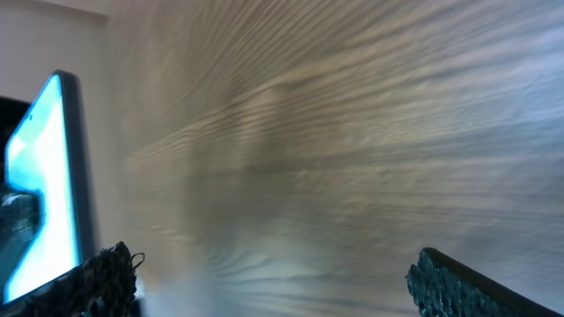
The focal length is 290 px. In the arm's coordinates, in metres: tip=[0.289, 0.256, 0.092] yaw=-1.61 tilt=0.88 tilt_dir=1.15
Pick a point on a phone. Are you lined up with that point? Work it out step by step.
Phone: at (65, 205)
Spot straight below the gripper: (417, 202)
Gap right in the image: about -0.104 m
Gap up in the image: about 0.004 m
Image right, in the arm's axes = (cos(yaw), sin(yaw)) = (cos(-1.61), sin(-1.61)) = (-0.039, -0.999)
Image up, in the arm's axes = (-sin(yaw), cos(yaw)) = (0.999, -0.039)
Move = gap right * image right + gap up * image up = -0.104 * (-0.039, -0.999) + 0.004 * (0.999, -0.039) = (0.008, 0.104) m
Target = tip + move = (0.289, 0.256) + (0.008, 0.104) = (0.297, 0.360) m
Length of the move = sqrt(0.008^2 + 0.104^2) = 0.104 m
Lined up (within 0.02 m)? 0.104 >= 0.02, so no
